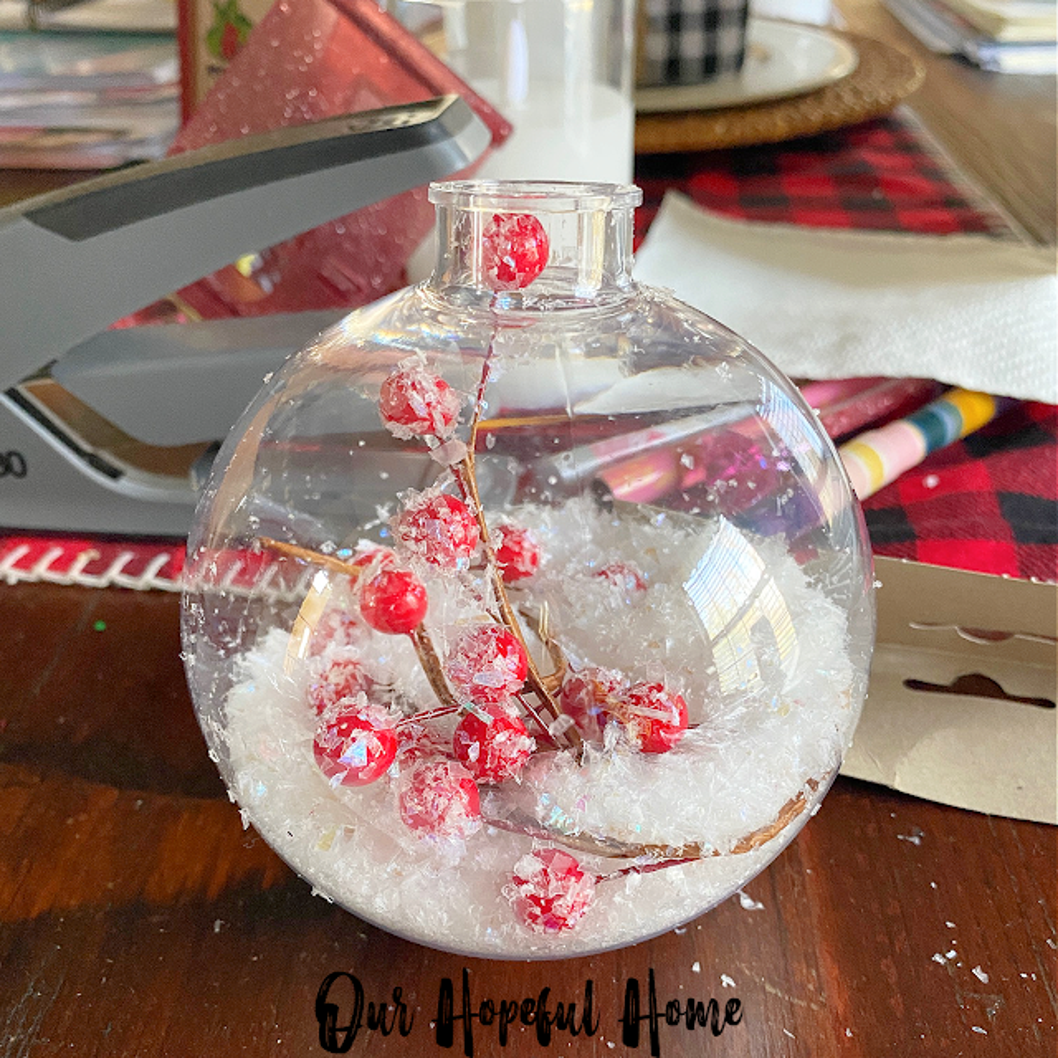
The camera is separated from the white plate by 30.3 in.
